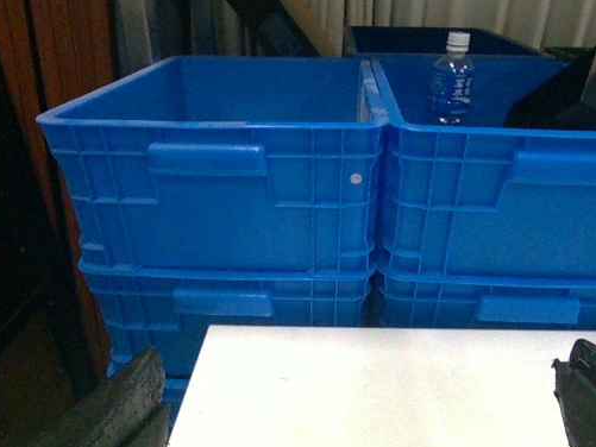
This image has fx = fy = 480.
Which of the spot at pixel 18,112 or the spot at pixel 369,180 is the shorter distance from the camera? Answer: spot at pixel 369,180
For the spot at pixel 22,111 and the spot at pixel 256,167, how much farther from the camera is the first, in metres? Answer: 0.412
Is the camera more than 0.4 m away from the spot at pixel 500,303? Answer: yes
